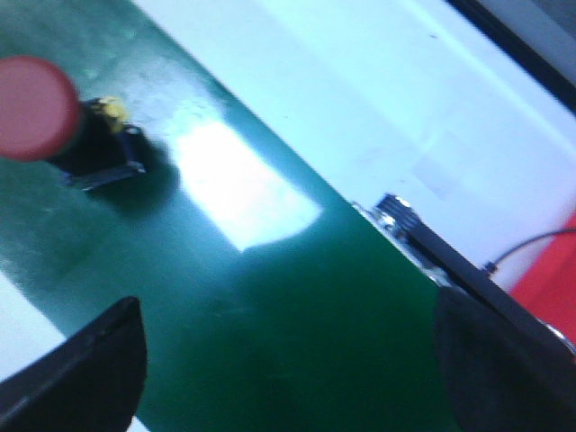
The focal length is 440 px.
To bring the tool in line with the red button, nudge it left.
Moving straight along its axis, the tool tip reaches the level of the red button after 4.4 centimeters.
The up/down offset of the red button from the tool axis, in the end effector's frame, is 5.4 centimeters up.
